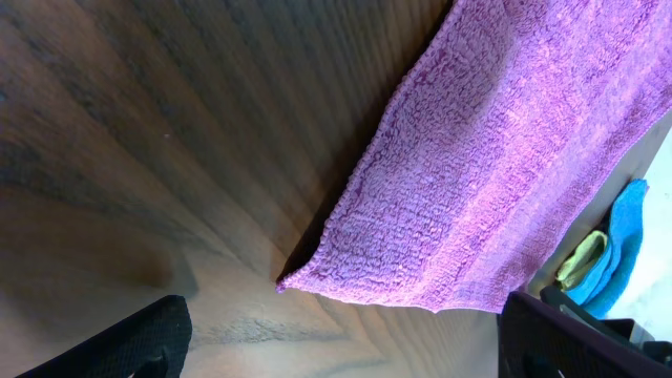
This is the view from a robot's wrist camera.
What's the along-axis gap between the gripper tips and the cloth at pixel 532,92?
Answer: ~93 mm.
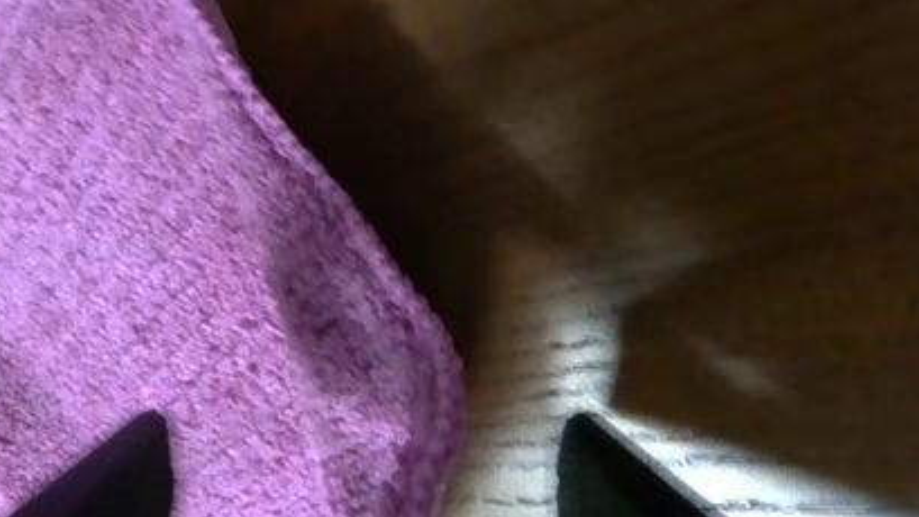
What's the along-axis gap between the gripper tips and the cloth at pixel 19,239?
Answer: ~74 mm.
